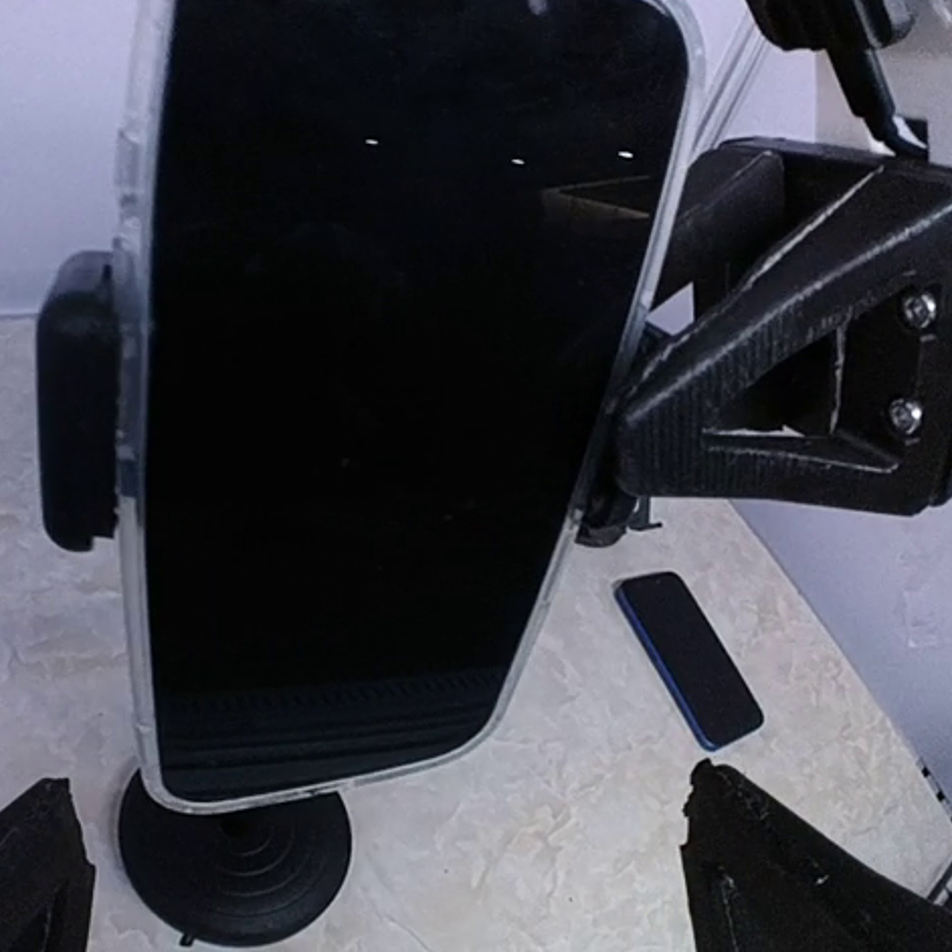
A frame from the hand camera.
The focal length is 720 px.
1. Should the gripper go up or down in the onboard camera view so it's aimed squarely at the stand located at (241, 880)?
Down.
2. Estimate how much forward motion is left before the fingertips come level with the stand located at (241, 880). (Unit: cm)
11.4 centimetres.
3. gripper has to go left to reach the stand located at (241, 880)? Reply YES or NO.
YES.
